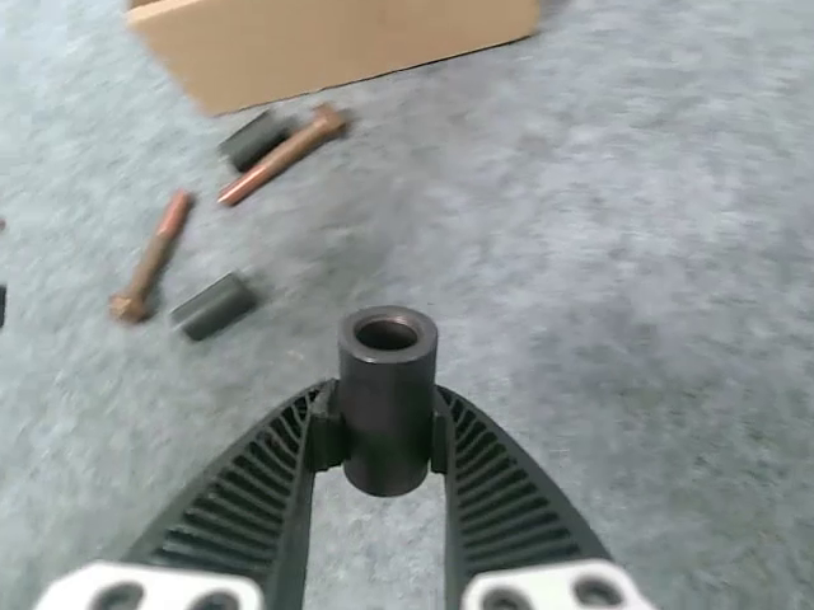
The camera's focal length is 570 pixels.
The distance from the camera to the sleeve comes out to 4.2 inches.
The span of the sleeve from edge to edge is 0.8 inches.
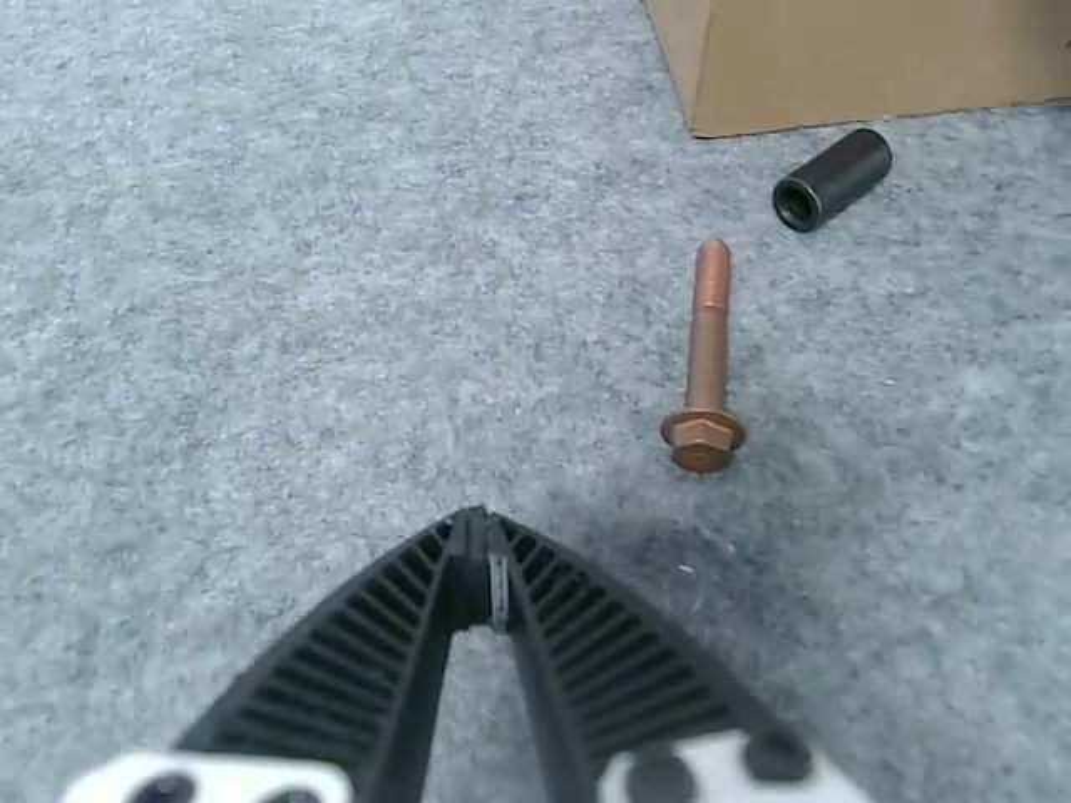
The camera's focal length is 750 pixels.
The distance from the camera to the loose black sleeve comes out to 8.9 inches.
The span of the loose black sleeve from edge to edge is 0.7 inches.
